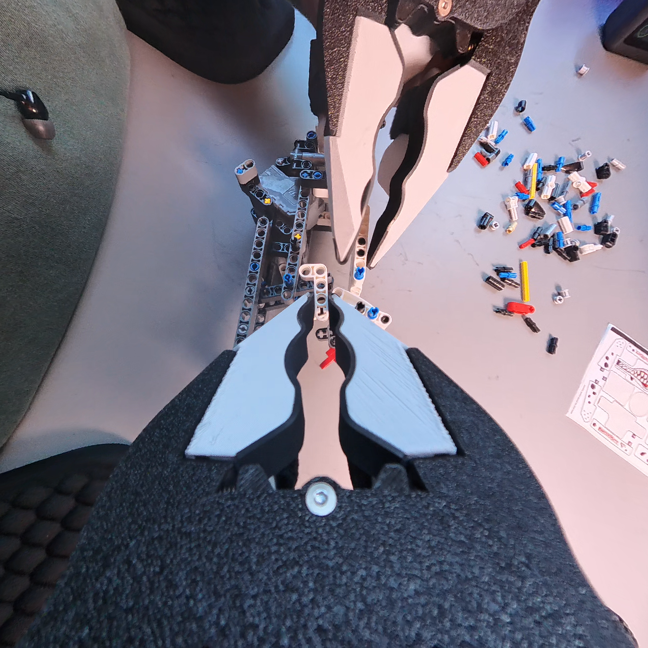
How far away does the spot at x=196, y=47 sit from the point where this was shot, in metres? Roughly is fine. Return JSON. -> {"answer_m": 0.23}
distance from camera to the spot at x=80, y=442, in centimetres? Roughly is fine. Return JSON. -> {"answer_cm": 19}
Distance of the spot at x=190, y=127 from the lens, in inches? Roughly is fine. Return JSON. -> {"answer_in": 9}
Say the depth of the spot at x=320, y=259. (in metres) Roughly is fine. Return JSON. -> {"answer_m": 0.24}
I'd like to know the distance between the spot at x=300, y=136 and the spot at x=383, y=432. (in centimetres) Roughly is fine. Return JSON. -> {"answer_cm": 27}
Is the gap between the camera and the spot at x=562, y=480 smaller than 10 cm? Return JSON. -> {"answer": false}
